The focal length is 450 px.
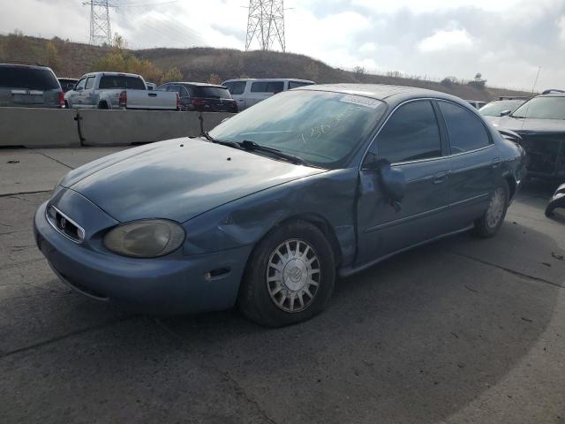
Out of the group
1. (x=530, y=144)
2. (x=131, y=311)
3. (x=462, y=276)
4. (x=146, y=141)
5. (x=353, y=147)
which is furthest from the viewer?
(x=146, y=141)

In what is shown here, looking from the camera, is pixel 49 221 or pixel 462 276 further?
pixel 462 276

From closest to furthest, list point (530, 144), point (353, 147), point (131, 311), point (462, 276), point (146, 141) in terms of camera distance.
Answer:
point (131, 311) → point (353, 147) → point (462, 276) → point (530, 144) → point (146, 141)

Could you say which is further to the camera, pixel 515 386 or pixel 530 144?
pixel 530 144

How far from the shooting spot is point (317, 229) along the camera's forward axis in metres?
2.97

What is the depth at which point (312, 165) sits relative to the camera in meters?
3.10

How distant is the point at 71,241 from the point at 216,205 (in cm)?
86

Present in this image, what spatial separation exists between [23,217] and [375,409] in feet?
13.6

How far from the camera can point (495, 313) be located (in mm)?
3340

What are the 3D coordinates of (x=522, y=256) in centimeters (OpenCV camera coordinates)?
(246, 46, 464)

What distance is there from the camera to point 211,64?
186 feet

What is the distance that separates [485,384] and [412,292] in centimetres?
112

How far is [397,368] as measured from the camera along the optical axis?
257 centimetres

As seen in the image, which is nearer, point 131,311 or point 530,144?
point 131,311

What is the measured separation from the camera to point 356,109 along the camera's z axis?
3559 millimetres

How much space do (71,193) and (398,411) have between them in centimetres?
228

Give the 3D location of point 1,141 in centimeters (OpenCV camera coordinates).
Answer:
(-548, -137, 881)

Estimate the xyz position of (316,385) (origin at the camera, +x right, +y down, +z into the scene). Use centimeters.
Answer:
(18, 91, 236)

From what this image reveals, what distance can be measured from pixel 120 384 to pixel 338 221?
5.44 ft

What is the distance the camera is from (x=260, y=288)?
2691 mm

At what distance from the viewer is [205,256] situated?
245 cm

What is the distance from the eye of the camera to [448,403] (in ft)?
7.61

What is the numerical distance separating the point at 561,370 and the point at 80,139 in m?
9.67
